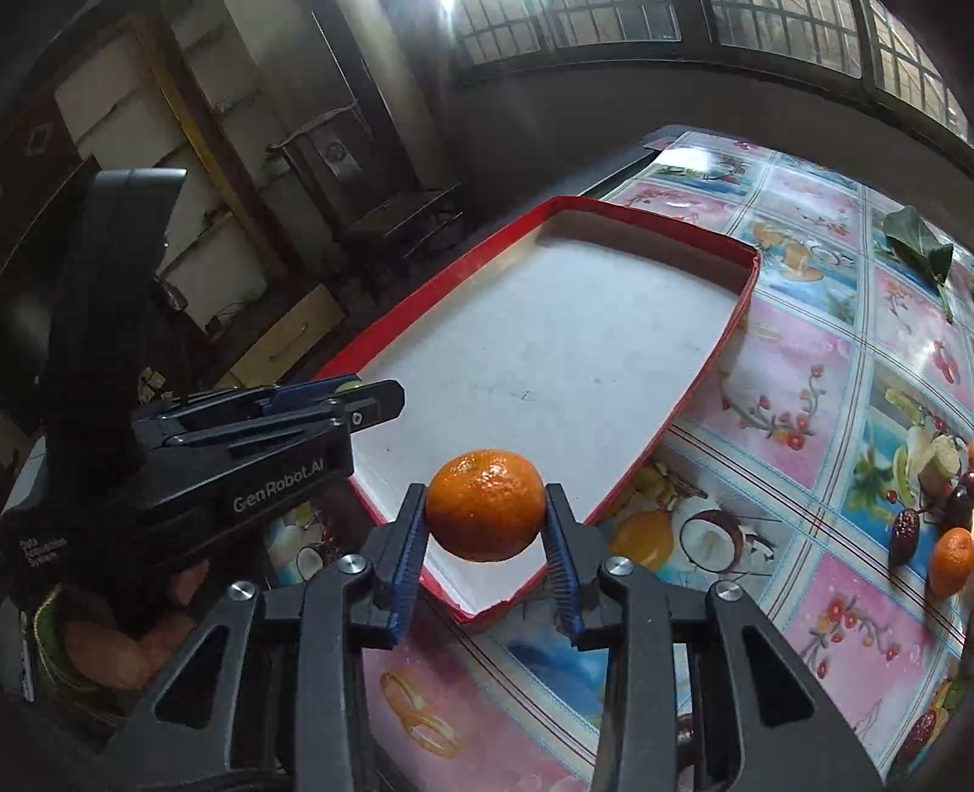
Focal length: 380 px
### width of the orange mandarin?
Probably around 35 millimetres.

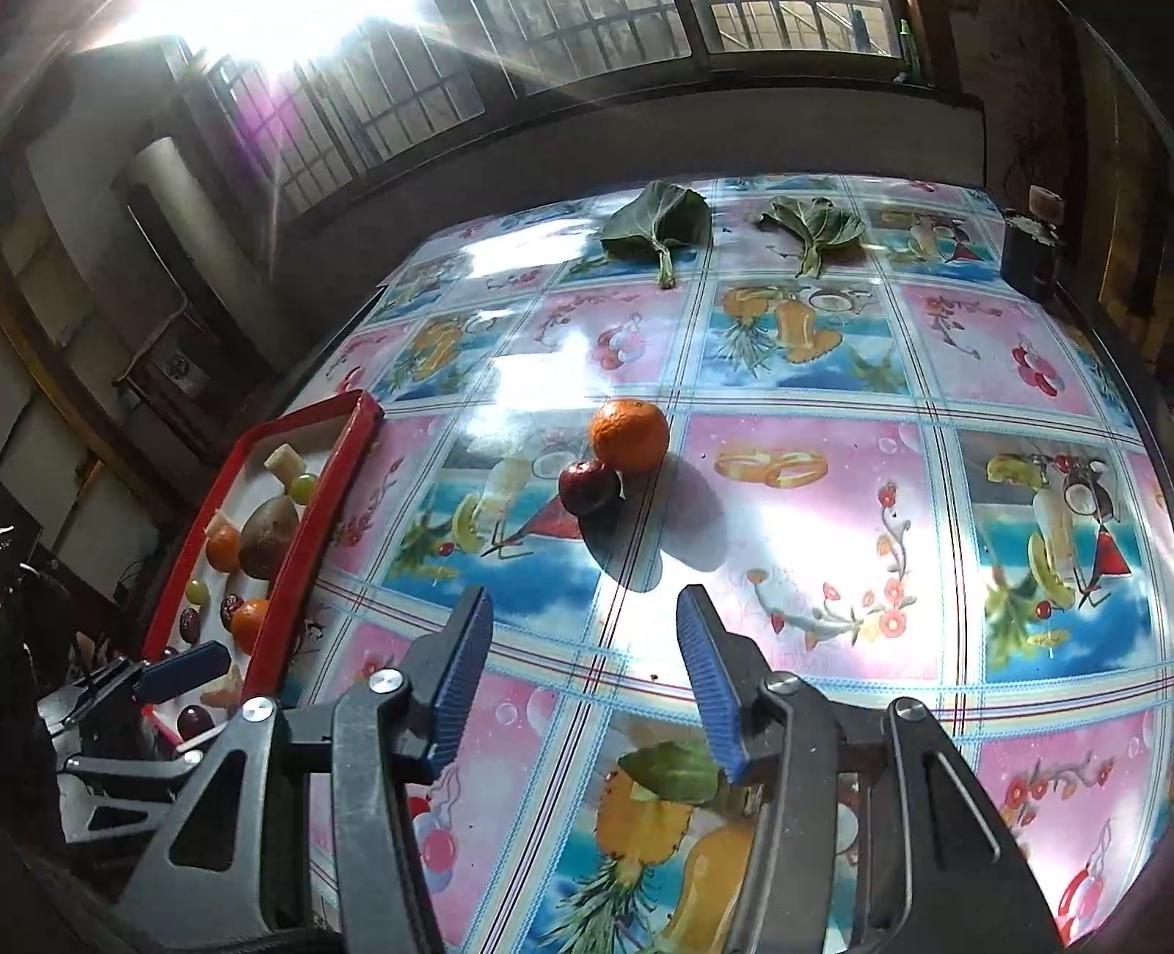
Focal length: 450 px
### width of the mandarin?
Probably around 37 millimetres.

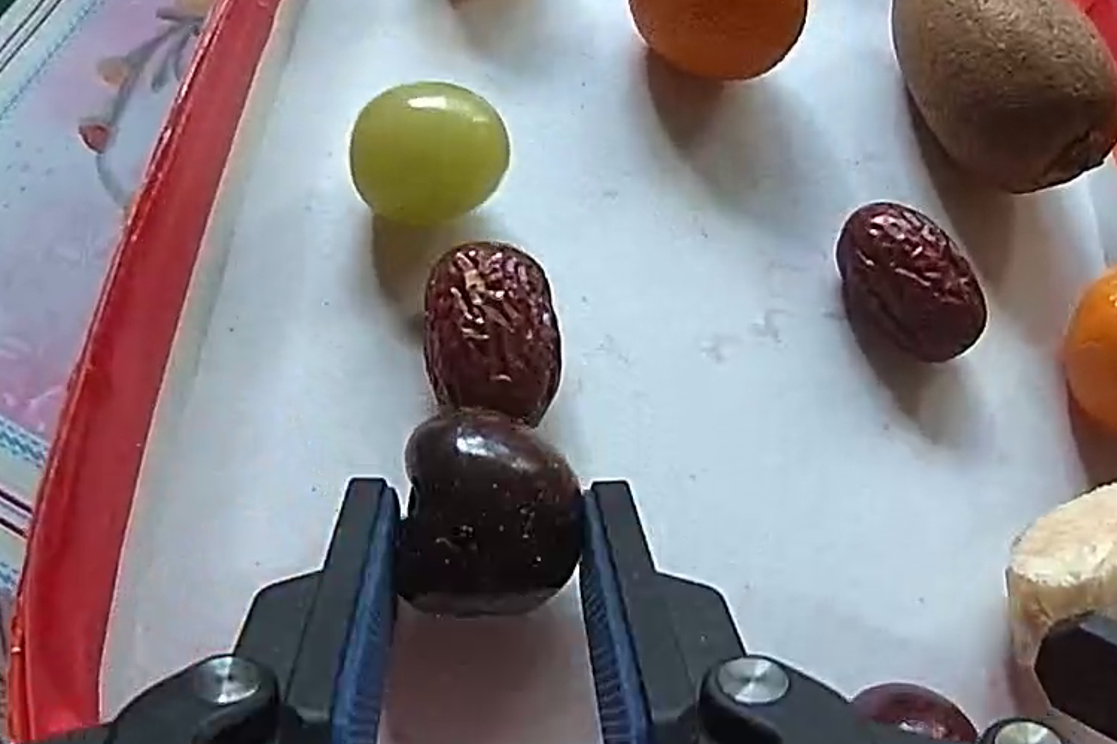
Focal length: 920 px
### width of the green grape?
Probably around 27 millimetres.

